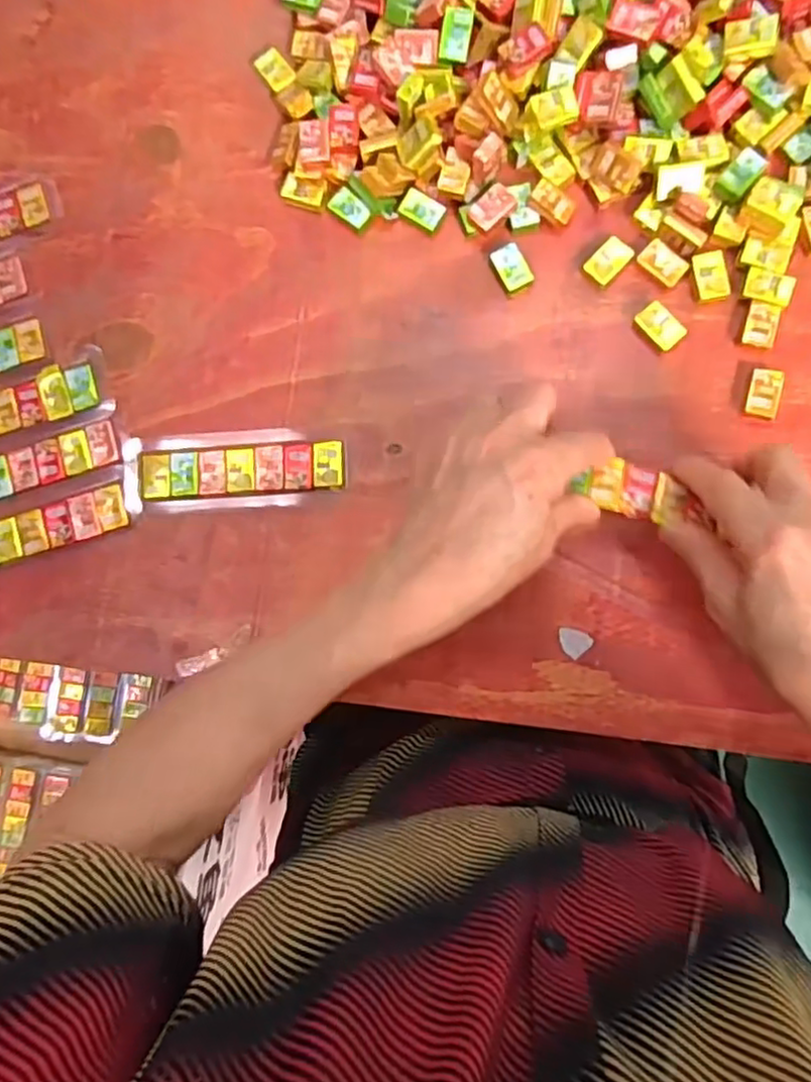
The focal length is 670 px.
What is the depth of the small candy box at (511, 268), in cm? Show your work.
Edge pixels: (499, 247), (523, 290)
True size ≈ 2.8 cm
Size in pixels = sqrt((523 - 499)^2 + (290 - 247)^2) = 49 px
Distance from the camera = focal length * true size / size in pixels = 670 * 2.8 / 49 = 38.3 cm
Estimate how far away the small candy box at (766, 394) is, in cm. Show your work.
Edge pixels: (770, 368), (758, 418)
True size ≈ 2.8 cm
Size in pixels = sqrt((770 - 758)^2 + (418 - 368)^2) = 51 px
Distance from the camera = focal length * true size / size in pixels = 670 * 2.8 / 51 = 36.8 cm
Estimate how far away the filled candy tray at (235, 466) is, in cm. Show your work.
Edge pixels: (122, 477), (346, 463)
True size ≈ 13.1 cm
Size in pixels = sqrt((346 - 122)^2 + (477 - 463)^2) = 224 px
Distance from the camera = focal length * true size / size in pixels = 670 * 13.1 / 224 = 39.2 cm
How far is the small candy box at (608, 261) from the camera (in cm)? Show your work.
Edge pixels: (625, 242), (592, 280)
True size ≈ 2.9 cm
Size in pixels = sqrt((625 - 592)^2 + (280 - 242)^2) = 50 px
Distance from the camera = focal length * true size / size in pixels = 670 * 2.9 / 50 = 38.9 cm
